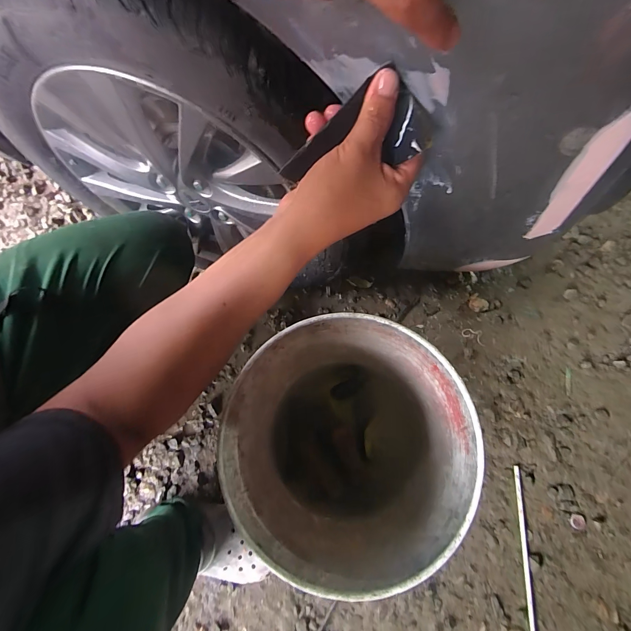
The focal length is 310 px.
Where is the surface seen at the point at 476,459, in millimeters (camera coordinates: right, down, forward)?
(174, 156, 331)

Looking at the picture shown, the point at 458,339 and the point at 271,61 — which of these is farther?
the point at 458,339

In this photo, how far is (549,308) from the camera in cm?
70.4

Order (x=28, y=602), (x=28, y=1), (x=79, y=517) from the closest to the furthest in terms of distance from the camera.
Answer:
(x=28, y=602)
(x=79, y=517)
(x=28, y=1)

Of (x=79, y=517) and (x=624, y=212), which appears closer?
(x=79, y=517)

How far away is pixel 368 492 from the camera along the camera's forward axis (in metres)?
0.551

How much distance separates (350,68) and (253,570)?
0.705m

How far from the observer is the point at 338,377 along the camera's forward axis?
57.7 cm

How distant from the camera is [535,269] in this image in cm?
72.7

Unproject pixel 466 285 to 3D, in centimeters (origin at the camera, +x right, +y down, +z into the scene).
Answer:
(35.5, -7.0, 72.9)

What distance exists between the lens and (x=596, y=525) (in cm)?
57.1

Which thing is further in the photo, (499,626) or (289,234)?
(499,626)

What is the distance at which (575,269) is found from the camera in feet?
2.402

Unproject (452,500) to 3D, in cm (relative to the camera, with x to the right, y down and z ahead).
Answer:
(15.8, 21.4, 35.4)

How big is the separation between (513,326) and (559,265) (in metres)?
0.196

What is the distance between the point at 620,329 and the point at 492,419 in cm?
35.9

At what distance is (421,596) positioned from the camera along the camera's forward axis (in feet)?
1.800

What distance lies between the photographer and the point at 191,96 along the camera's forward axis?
316 mm

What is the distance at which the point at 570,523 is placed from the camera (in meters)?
0.575

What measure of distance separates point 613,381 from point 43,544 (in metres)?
0.929

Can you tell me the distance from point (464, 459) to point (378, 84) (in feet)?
1.252

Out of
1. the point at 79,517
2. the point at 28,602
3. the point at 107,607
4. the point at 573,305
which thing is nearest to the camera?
the point at 28,602

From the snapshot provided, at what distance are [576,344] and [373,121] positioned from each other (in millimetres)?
720
